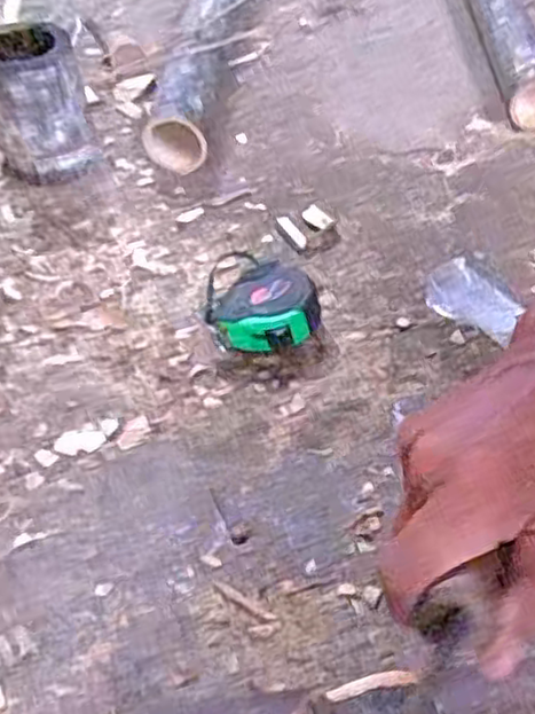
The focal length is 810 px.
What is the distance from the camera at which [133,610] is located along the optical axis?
55.9cm

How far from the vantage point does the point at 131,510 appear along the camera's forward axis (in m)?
0.616

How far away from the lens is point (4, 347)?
2.454 ft

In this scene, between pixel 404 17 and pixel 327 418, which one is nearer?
pixel 327 418

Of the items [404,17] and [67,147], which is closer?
[67,147]

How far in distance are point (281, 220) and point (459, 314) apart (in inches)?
8.62

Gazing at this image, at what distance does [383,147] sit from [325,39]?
0.849 ft

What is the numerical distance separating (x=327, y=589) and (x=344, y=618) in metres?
0.024

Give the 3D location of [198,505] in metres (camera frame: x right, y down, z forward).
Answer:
(-0.046, 0.108, 0.612)

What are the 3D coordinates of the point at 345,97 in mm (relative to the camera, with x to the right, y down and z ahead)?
(98, -315, 970)

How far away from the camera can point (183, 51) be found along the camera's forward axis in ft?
3.082

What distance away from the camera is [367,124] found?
0.924 metres

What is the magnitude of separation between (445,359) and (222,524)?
23.3cm

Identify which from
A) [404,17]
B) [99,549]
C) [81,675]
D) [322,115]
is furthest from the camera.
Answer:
[404,17]

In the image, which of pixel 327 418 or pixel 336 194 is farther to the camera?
pixel 336 194

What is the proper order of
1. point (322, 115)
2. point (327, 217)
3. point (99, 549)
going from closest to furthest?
point (99, 549)
point (327, 217)
point (322, 115)

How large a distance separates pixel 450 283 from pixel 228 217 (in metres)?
0.244

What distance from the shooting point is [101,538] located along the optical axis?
0.603m

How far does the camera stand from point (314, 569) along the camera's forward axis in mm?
560

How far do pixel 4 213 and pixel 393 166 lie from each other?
40.4 cm

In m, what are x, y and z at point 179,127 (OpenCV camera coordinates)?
(-0.088, -0.243, 0.872)

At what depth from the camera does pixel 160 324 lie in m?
0.745

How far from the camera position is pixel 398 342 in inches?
27.50
